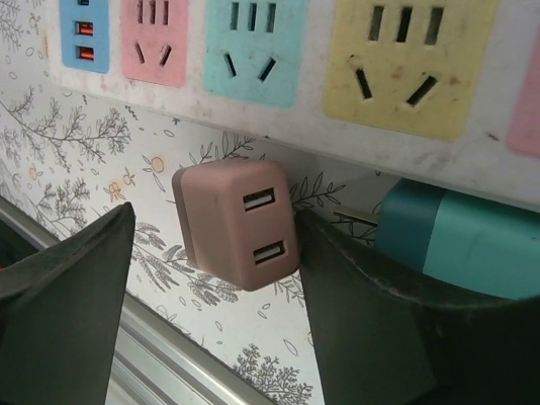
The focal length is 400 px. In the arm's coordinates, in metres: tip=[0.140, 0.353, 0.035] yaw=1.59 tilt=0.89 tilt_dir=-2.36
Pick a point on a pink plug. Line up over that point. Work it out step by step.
Pink plug: at (237, 221)
Spot straight below the gripper: (213, 217)
Error right in the image ≈ 0.017 m
Error up in the image ≈ 0.006 m
Image right, in the arm's axes = (cos(yaw), sin(yaw)) = (cos(1.59), sin(1.59)) = (-0.019, 1.000)
Image up, in the arm's axes = (-sin(yaw), cos(yaw)) = (-1.000, -0.019)
Move = error right × image right + error up × image up = 0.017 × (-0.019, 1.000) + 0.006 × (-1.000, -0.019) = (-0.006, 0.017) m
Target = tip + move = (0.140, 0.353) + (-0.006, 0.017) = (0.134, 0.370) m
Distance to move = √((-0.006)² + 0.017²) = 0.018 m
Lined up before the move (within 0.02 m)? 0.018 < 0.02, so yes
